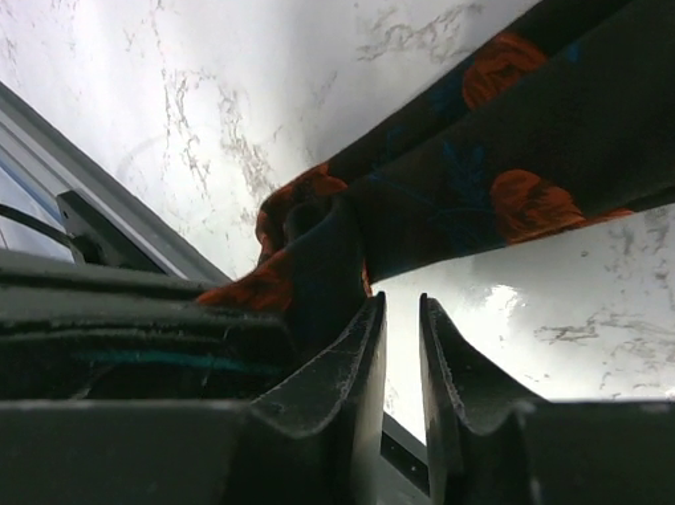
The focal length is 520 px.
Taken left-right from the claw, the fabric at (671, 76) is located 4.7 centimeters to the right.
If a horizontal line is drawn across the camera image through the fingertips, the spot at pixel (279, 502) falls below it.
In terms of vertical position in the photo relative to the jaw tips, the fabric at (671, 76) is further up.
